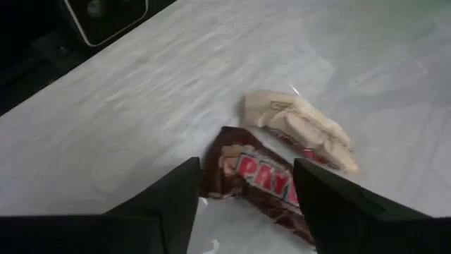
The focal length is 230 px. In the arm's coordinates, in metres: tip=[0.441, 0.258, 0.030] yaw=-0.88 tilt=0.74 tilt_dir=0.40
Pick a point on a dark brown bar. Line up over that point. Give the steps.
Dark brown bar: at (264, 185)
Going straight down, the gripper lands at: (246, 168)
Error right in the picture ≈ 0.008 m
Error up in the picture ≈ -0.008 m
Picture right, in the arm's axes = (cos(yaw), sin(yaw)) = (cos(-0.88), sin(-0.88)) = (0.637, -0.771)
Picture up, in the arm's axes = (-sin(yaw), cos(yaw)) = (0.771, 0.637)
Move = error right × picture right + error up × picture up = 0.008 × (0.637, -0.771) + (-0.008) × (0.771, 0.637) = (-0.001, -0.011) m
New position = tip + move = (0.441, 0.258) + (-0.001, -0.011) = (0.440, 0.247) m
Distance to move = √((-0.001)² + (-0.011)²) = 0.011 m
Lined up already (within 0.02 m)? 0.011 < 0.02, so yes
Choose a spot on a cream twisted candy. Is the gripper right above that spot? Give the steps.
Cream twisted candy: at (299, 127)
Going straight down, the gripper lands at: (246, 168)
Error right in the picture ≈ 0.032 m
Error up in the picture ≈ 0.025 m
Picture right, in the arm's axes = (cos(yaw), sin(yaw)) = (cos(-0.88), sin(-0.88)) = (0.637, -0.771)
Picture up, in the arm's axes = (-sin(yaw), cos(yaw)) = (0.771, 0.637)
Move = error right × picture right + error up × picture up = 0.032 × (0.637, -0.771) + 0.025 × (0.771, 0.637) = (0.040, -0.009) m
New position = tip + move = (0.441, 0.258) + (0.040, -0.009) = (0.481, 0.249) m
Distance to move = √(0.040² + (-0.009)²) = 0.041 m
Lined up (within 0.02 m)? 0.041 ≥ 0.02, so no
